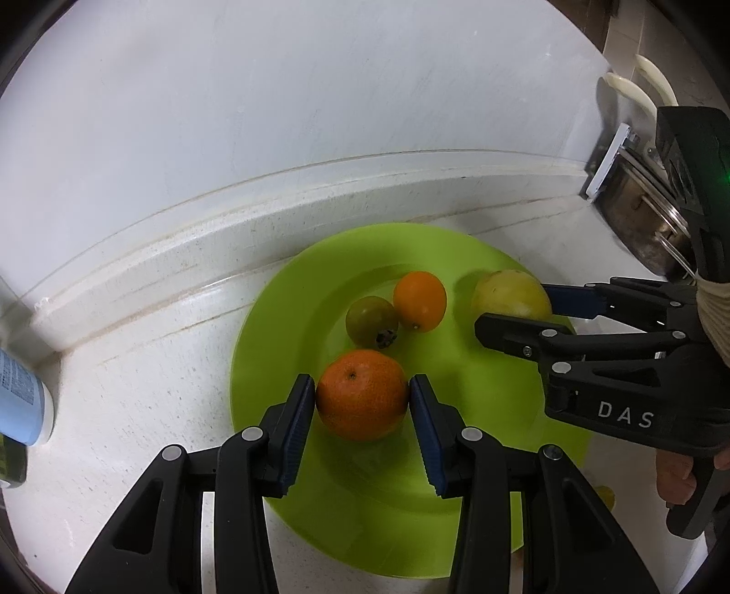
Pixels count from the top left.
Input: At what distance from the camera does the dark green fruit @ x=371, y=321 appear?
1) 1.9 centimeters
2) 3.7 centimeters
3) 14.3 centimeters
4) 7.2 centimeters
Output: 3
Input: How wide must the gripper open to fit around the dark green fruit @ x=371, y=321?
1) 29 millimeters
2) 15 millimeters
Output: 1
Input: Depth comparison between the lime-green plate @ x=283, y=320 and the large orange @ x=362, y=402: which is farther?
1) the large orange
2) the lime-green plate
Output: 2
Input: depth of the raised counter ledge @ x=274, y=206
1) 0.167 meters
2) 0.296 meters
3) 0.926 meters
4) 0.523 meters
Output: 1
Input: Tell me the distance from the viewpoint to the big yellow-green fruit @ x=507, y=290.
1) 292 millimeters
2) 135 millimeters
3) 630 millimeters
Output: 2
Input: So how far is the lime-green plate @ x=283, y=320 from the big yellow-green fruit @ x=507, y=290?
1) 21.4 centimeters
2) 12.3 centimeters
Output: 2
